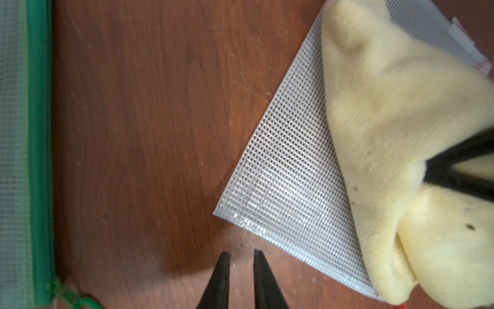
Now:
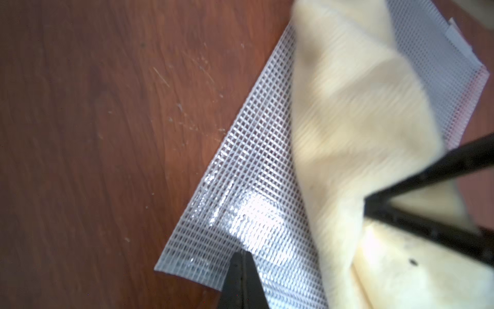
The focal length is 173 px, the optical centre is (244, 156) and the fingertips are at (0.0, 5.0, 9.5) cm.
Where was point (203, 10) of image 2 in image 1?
[260, 5]
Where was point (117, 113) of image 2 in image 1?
[201, 74]
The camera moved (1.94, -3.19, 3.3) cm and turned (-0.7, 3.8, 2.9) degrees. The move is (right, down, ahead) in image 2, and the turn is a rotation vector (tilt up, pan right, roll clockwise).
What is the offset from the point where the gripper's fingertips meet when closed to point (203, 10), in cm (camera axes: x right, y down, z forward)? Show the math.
Match in image 1: (260, 5)
Lens distortion: small
With the camera's turn undone = (260, 5) rotated by (0.7, -3.8, -2.9) degrees = (241, 1)
Shift in x = 241 − 203 = 38 px
Pixels from centre = 241 − 244 = -3 px
Depth = (focal length × move right − pixels from centre × move ahead) / shift = (173 × 1.94 − (-3) × 3.3) / 38 = (335.62 − (-9.9)) / 38 = 345.52 / 38 = 9.1 cm
Right of the camera ≈ -2.2 cm
Down from the camera ≈ -7.2 cm
From the fingertips = (right, down, depth) − fingertips = (-2.2, -7.2, 9.1) − (0.0, 5.0, 9.5) = (-2.2, -12.2, -0.4) cm
Would the fingertips close on that exact spot? no
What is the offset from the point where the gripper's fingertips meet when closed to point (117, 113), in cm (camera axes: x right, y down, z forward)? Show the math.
Match in image 1: (201, 74)
Lens distortion: small
With the camera's turn undone = (201, 74) rotated by (0.7, -3.8, -2.9) degrees = (184, 72)
Shift in x = 184 − 117 = 67 px
Pixels from centre = 184 − 244 = -60 px
Depth = (focal length × move right − pixels from centre × move ahead) / shift = (173 × 1.94 − (-60) × 3.3) / 67 = (335.62 − (-198)) / 67 = 533.62 / 67 = 8.0 cm
Right of the camera = (x − centre x) × depth / focal length = (117 − 244) × 8.0 / 173 = -5.9 cm
Down from the camera = (y − centre y) × depth / focal length = (113 − 156) × 8.0 / 173 = -2.0 cm
From the fingertips = (right, down, depth) − fingertips = (-5.9, -2.0, 8.0) − (0.0, 5.0, 9.5) = (-5.9, -7.0, -1.5) cm
Would the fingertips close on that exact spot? no
